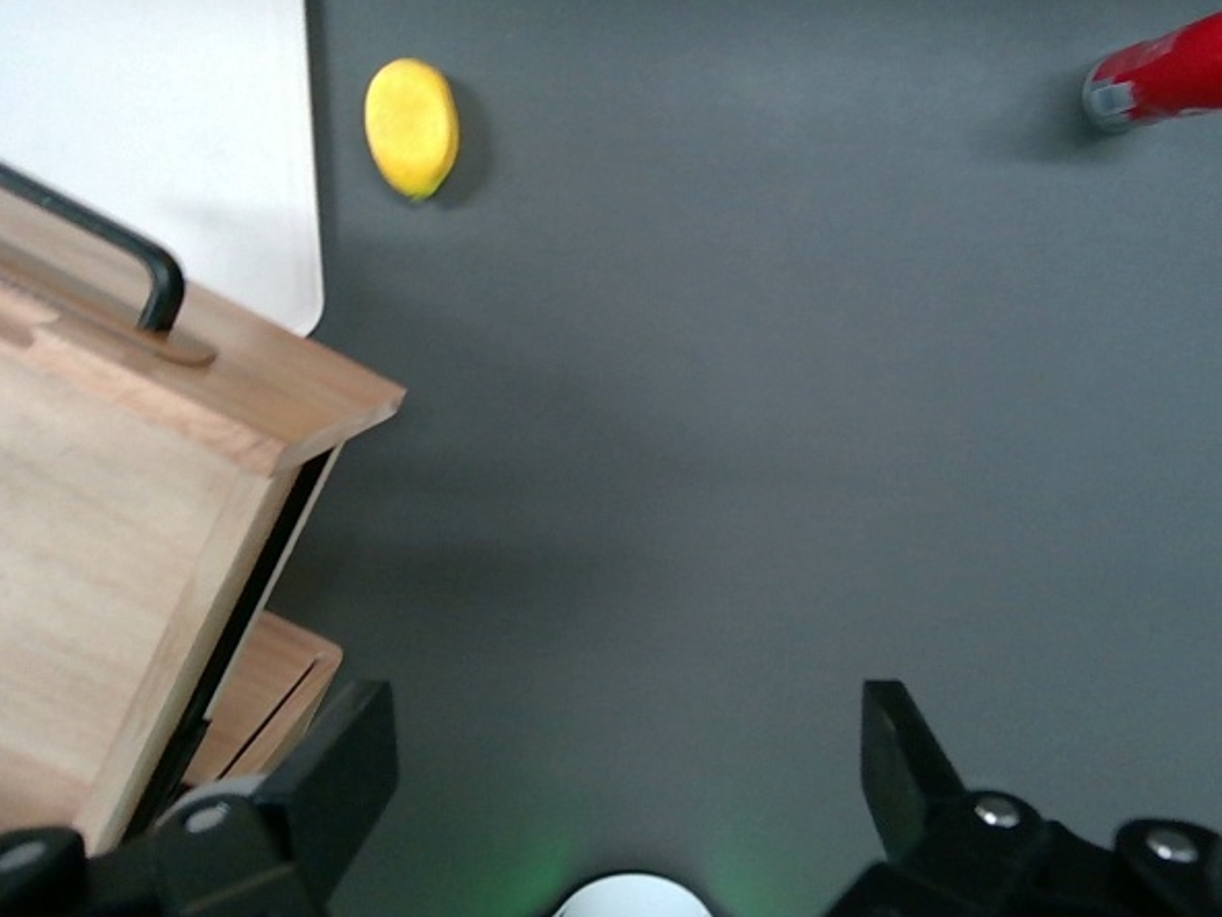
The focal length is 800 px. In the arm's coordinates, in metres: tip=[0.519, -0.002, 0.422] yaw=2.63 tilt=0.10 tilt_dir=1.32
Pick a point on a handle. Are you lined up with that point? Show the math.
Handle: at (162, 306)
Spot straight below the gripper: (643, 362)
Error right in the image ≈ -0.183 m
Error up in the image ≈ 0.067 m
Image right, in the arm's axes = (cos(yaw), sin(yaw)) = (cos(2.63), sin(2.63)) = (-0.872, 0.490)
Image up, in the arm's axes = (-sin(yaw), cos(yaw)) = (-0.490, -0.872)
Move = error right × image right + error up × image up = -0.183 × (-0.872, 0.490) + 0.067 × (-0.490, -0.872) = (0.127, -0.148) m
Target = tip + move = (0.519, -0.002) + (0.127, -0.148) = (0.646, -0.150) m
Distance to move = √(0.127² + (-0.148)²) = 0.195 m
Lined up (within 0.02 m)? 0.195 ≥ 0.02, so no
